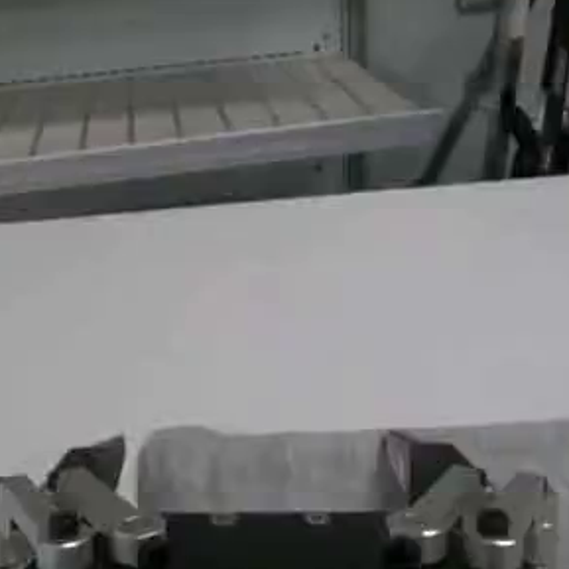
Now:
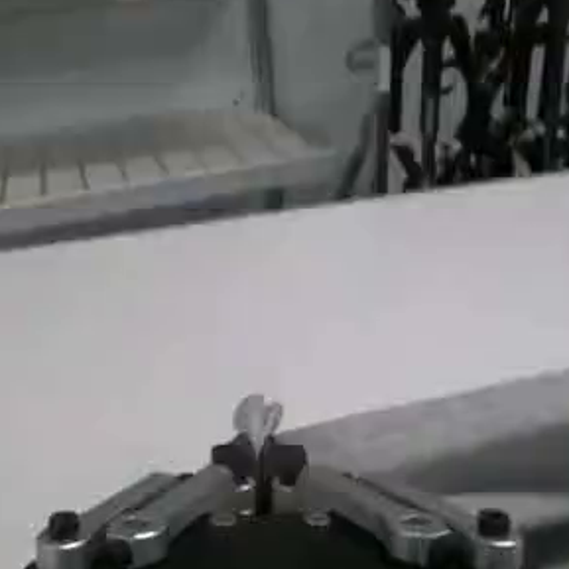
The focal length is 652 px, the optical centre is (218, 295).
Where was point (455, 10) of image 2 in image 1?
out of view
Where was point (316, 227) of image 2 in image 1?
[421, 217]
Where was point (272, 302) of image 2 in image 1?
[357, 338]
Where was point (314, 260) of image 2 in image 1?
[420, 271]
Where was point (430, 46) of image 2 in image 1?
out of view
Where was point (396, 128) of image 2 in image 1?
[513, 87]
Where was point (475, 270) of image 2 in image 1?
out of view
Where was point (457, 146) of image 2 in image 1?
out of view
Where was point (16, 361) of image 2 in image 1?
out of view
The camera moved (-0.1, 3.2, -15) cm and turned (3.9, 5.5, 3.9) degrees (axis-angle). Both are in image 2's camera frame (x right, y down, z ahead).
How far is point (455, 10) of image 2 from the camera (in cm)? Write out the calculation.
In image 1: out of view, so can't triangulate
Depth by eye ≈ 105.1 cm
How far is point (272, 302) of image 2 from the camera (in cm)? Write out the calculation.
In image 1: (357, 338)
Lens distortion: small
With the camera's turn undone = (357, 338) rotated by (-3.9, -5.5, -3.9) degrees = (297, 374)
Disparity in y = 374 - 302 = 72 px
Pixels from centre = 374 - 295 = 79 px
Depth = (focal length × move down - pixels from centre × move ahead) / disparity = (652 × 3.2 - 79 × (-15)) / 72 = (2086.4 - (-1185)) / 72 = 3271.4 / 72 = 45.4 cm
